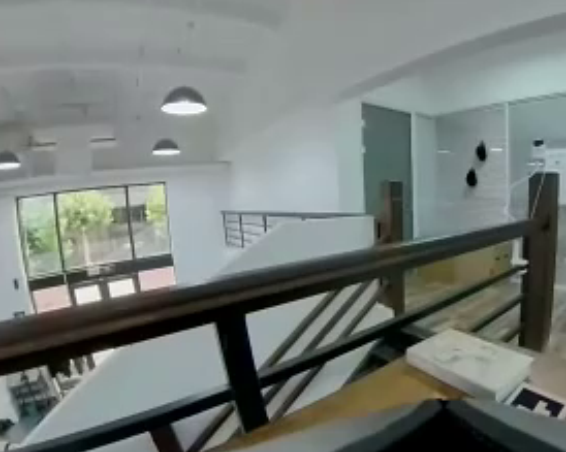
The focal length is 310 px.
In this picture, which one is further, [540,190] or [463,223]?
[463,223]

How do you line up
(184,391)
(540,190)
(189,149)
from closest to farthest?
(540,190) < (184,391) < (189,149)

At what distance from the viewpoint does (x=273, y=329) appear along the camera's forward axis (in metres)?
2.331

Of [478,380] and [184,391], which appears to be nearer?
[478,380]

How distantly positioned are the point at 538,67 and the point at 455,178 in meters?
1.944

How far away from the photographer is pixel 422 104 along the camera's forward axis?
4.255 m

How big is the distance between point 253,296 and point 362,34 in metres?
2.869

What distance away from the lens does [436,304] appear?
942 millimetres

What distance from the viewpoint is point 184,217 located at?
7179 millimetres

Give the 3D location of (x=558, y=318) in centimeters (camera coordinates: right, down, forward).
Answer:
(244.1, 88.6, 202.9)

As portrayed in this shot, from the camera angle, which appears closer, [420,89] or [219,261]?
[420,89]

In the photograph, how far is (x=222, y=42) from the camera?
4807 mm

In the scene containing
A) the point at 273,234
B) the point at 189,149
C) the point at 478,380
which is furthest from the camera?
the point at 189,149

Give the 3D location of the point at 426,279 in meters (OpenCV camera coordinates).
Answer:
(2.010, 0.787, 4.182)

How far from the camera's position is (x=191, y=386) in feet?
6.253

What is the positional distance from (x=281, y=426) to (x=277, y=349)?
1764 mm

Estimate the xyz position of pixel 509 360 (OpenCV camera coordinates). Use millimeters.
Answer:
(494, 323, 553)

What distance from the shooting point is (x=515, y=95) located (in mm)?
3057

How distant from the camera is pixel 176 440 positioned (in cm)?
197.7

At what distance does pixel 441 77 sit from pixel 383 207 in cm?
288.5

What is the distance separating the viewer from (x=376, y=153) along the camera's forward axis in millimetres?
4026

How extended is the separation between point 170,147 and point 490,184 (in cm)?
569.3

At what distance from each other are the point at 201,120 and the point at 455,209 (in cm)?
543.7
